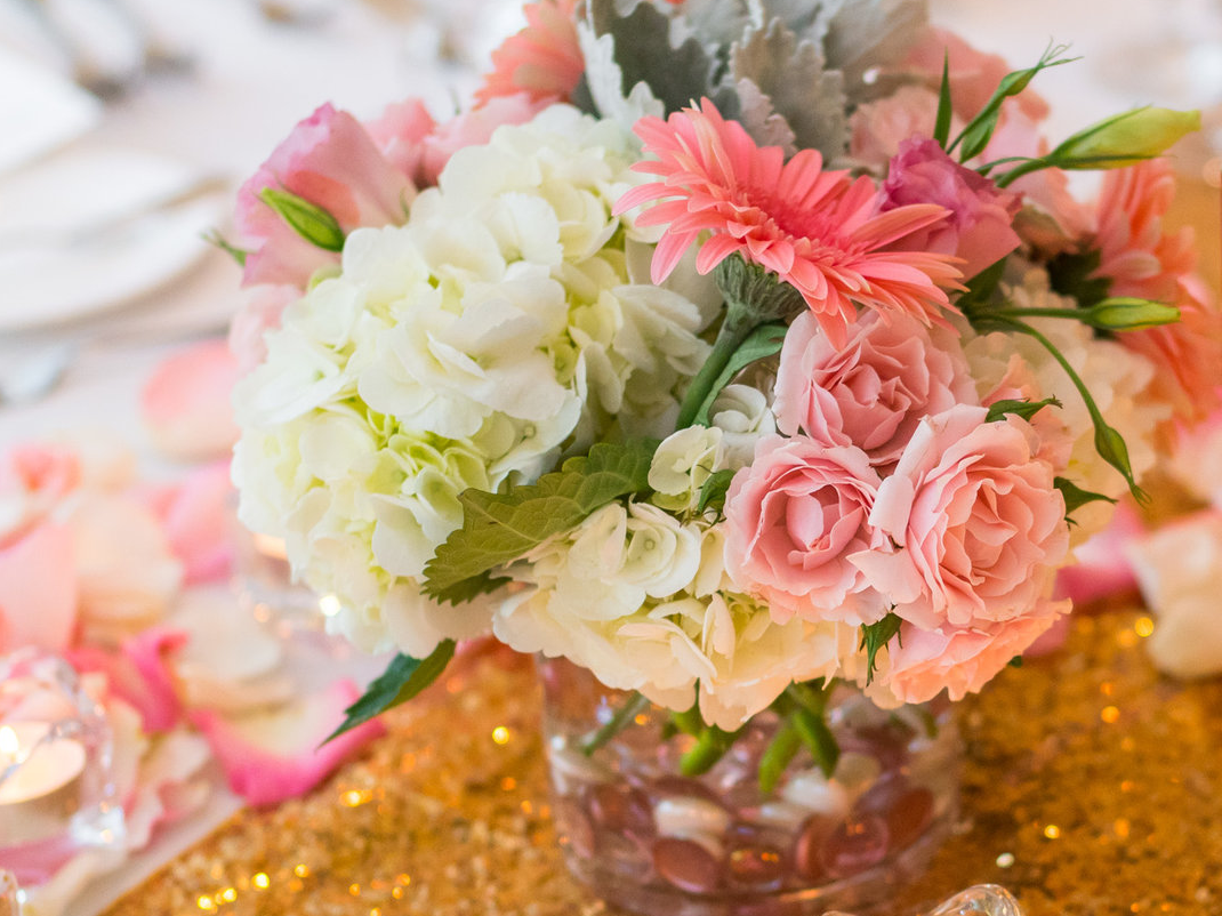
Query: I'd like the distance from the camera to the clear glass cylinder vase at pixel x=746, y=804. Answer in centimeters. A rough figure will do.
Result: 117
